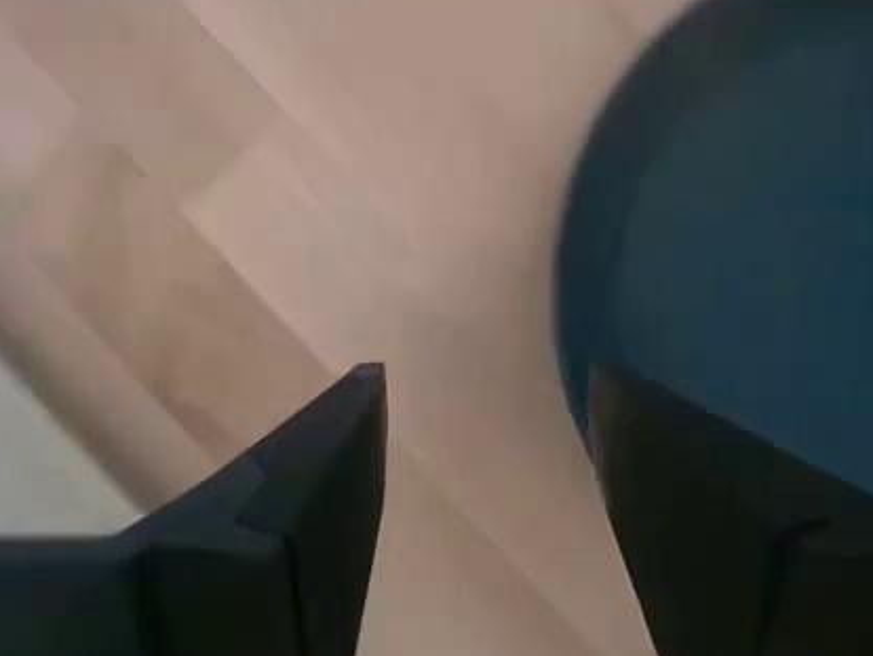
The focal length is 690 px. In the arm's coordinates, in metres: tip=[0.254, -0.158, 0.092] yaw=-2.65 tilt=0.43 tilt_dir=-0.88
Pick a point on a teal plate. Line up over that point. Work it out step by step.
Teal plate: pixel (838, 224)
Going straight down, the gripper lands at: (496, 365)
Gap right in the image ≈ 0.101 m
Gap up in the image ≈ 0.042 m
Image right, in the arm's axes = (cos(yaw), sin(yaw)) = (cos(-2.65), sin(-2.65)) = (-0.882, -0.472)
Image up, in the arm's axes = (-sin(yaw), cos(yaw)) = (0.472, -0.882)
Move = gap right * image right + gap up * image up = 0.101 * (-0.882, -0.472) + 0.042 * (0.472, -0.882) = (-0.069, -0.085) m
New position = tip + move = (0.254, -0.158) + (-0.069, -0.085) = (0.185, -0.243) m
Length of the move = sqrt((-0.069)^2 + (-0.085)^2) = 0.109 m
Lined up before moving (within 0.02 m)? 0.109 >= 0.02, so no
